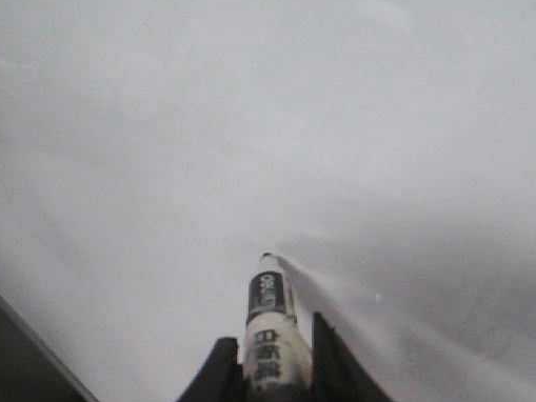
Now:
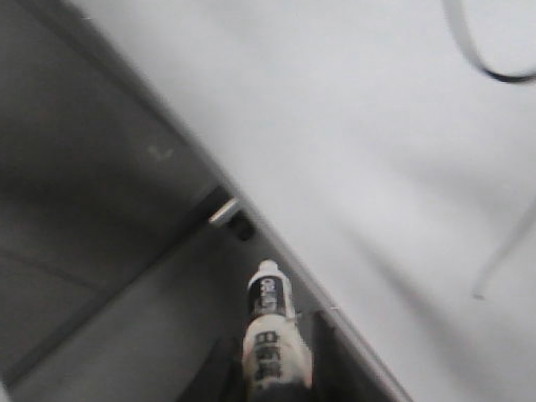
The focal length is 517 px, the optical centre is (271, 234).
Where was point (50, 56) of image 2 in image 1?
out of view
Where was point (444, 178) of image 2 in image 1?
hidden
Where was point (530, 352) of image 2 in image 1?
out of view
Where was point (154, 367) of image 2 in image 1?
out of view
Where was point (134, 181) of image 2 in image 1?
out of view
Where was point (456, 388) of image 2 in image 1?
out of view
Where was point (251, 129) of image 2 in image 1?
[84, 340]
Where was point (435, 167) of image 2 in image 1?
hidden
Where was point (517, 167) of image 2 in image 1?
hidden
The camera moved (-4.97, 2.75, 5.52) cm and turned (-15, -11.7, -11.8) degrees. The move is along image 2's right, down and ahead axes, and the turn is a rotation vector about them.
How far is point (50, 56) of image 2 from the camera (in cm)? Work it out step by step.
In image 1: out of view, so can't triangulate
Depth by eye: about 78.0 cm
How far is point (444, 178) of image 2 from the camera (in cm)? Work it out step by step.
In image 1: hidden, so can't triangulate
Depth by eye: about 23.8 cm
